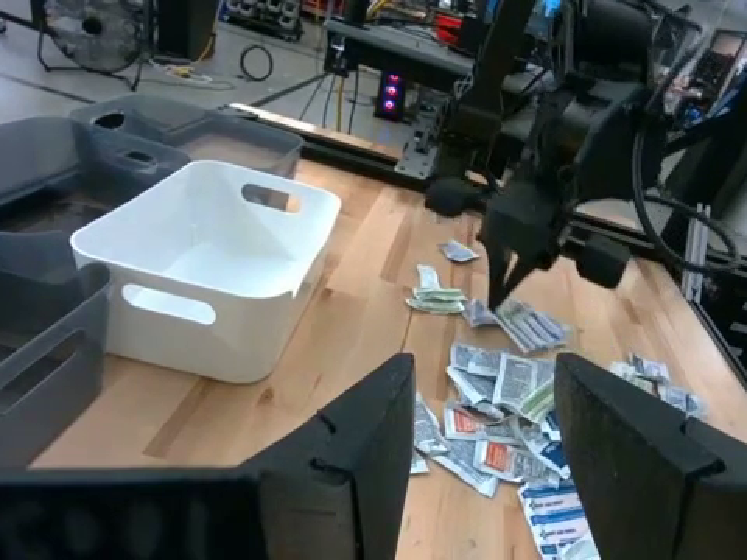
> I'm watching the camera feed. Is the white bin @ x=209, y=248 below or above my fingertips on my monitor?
above
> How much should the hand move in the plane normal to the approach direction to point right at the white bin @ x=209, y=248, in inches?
left 8.4 inches / down 2.5 inches
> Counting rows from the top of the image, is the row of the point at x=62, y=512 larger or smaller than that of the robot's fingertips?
larger
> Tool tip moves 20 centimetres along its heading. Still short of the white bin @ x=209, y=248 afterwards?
yep
